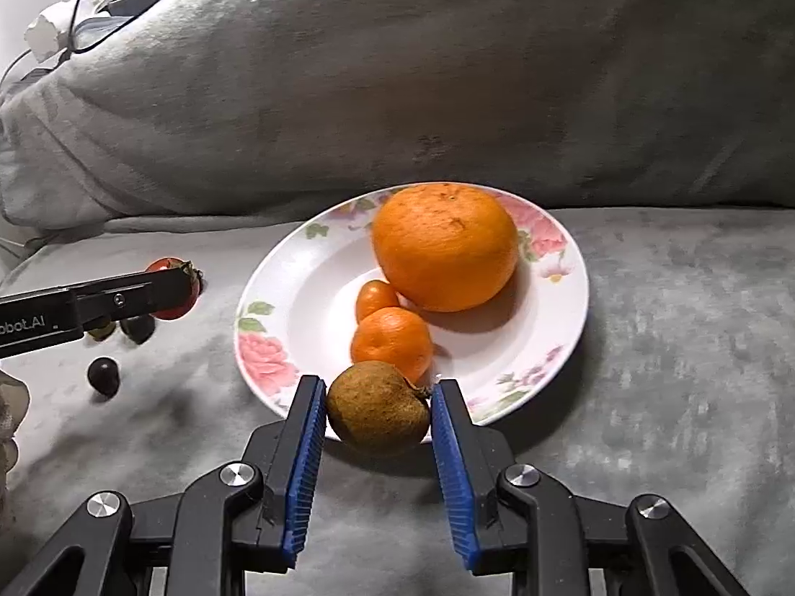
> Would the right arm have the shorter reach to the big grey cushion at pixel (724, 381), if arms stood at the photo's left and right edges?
Yes
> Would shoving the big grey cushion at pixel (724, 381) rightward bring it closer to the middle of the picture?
No
